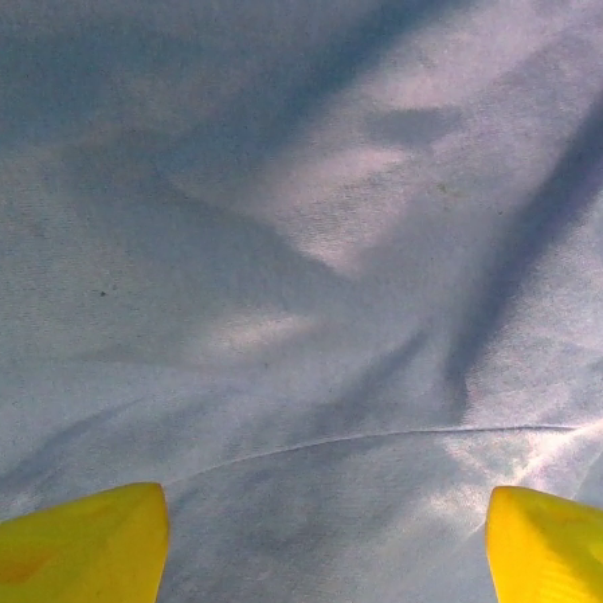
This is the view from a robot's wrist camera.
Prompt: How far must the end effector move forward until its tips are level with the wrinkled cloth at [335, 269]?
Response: ~6.3 centimeters

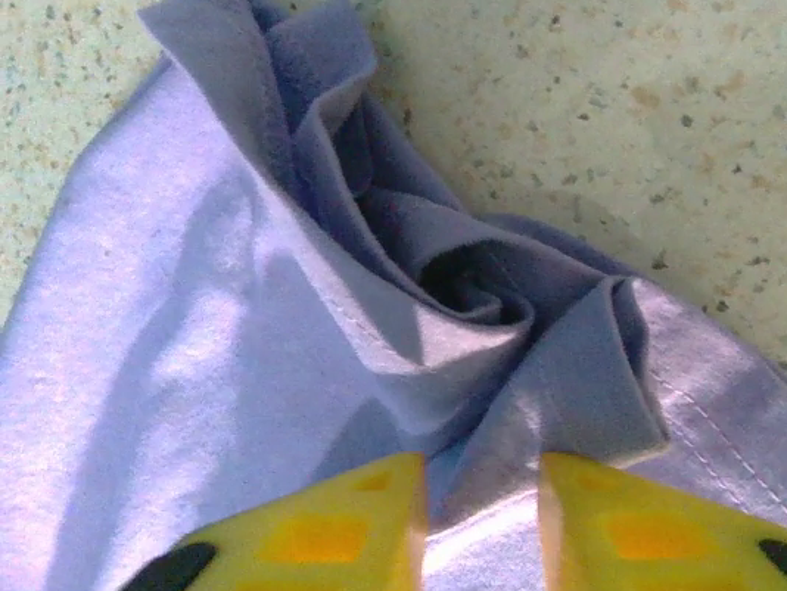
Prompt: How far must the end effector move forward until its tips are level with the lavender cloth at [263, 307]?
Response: ~5.6 centimeters

